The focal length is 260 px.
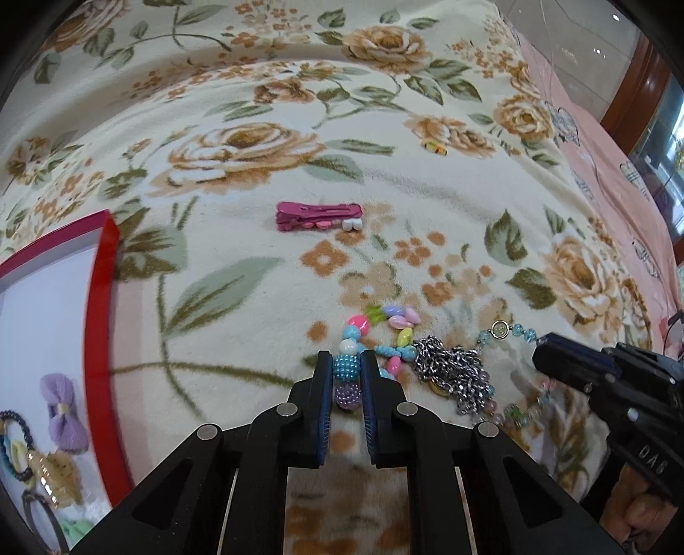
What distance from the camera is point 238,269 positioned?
15.0 centimetres

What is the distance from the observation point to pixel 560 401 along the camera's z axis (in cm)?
12.4

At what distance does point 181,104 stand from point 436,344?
1.301ft

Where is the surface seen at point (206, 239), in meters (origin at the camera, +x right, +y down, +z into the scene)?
(-0.094, -0.035, 0.157)

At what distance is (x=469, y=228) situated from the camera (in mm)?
199

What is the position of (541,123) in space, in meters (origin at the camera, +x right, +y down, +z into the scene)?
(0.407, -0.354, 0.350)

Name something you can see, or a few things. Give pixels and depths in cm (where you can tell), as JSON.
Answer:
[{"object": "pale glass-bead bracelet", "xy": [498, 329]}, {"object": "colourful bead bracelet", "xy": [398, 325]}, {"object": "purple bow", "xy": [64, 410]}, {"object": "pink hair clip", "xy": [319, 215], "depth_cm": 17.1}, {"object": "red-rimmed tray", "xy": [103, 342]}, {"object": "pink sheet", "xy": [599, 170]}]

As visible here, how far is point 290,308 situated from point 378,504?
4.46 inches

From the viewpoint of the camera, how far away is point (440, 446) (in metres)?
0.061

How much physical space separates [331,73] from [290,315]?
412mm

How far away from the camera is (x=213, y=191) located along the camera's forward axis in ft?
0.573

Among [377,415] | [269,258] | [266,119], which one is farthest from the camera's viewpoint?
[266,119]

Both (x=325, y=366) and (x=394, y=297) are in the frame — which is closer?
(x=325, y=366)

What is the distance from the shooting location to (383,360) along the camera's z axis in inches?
5.42

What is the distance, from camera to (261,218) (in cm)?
17.0

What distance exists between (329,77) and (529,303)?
16.23 inches

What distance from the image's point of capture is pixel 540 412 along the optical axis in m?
0.121
